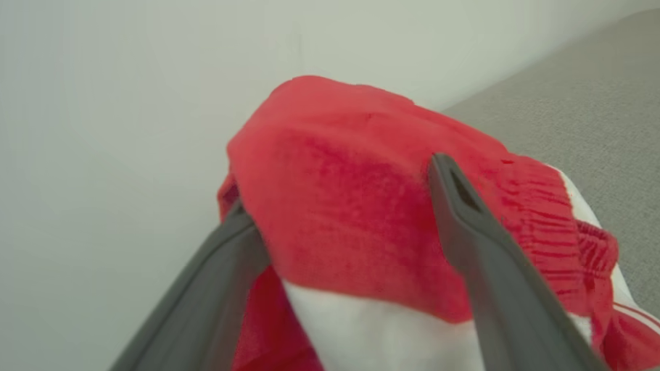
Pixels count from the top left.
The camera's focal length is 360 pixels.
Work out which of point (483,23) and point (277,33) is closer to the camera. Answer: point (277,33)
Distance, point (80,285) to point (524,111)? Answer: approximately 20.7 inches
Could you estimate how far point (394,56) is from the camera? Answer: approximately 17.1 inches
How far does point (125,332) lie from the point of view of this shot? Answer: approximately 18.0 inches
